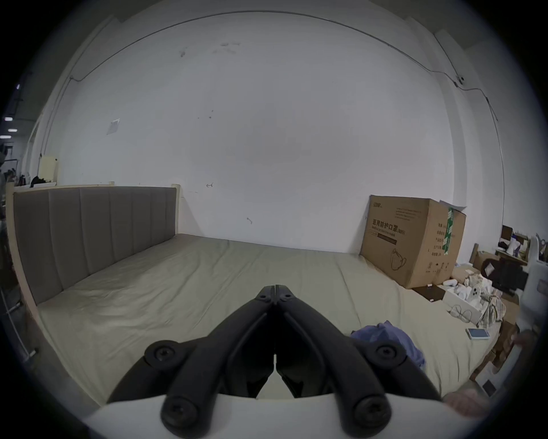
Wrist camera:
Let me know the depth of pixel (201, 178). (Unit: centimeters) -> about 111.7 cm
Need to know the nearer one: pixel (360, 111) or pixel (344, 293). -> pixel (344, 293)
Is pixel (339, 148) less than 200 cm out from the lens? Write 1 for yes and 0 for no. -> 1
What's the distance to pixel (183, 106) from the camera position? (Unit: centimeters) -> about 100.9 cm
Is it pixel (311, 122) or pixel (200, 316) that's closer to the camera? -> pixel (200, 316)
